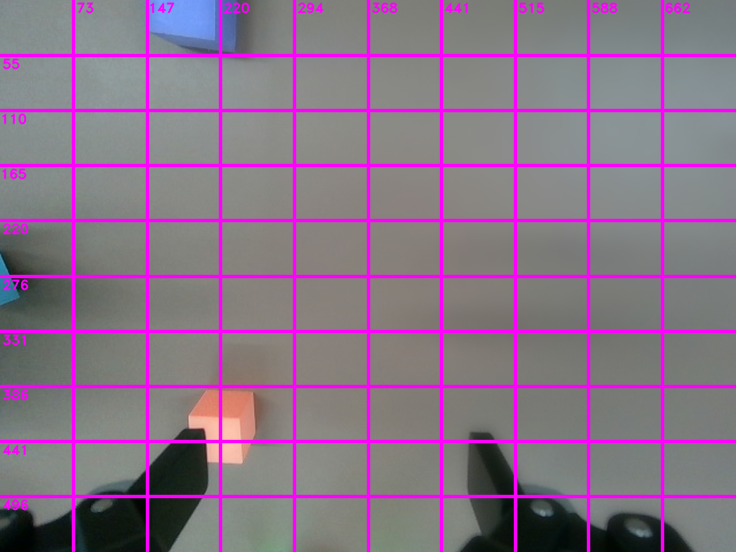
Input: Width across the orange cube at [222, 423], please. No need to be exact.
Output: 8 cm
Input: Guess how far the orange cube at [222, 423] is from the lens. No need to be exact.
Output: 51 cm
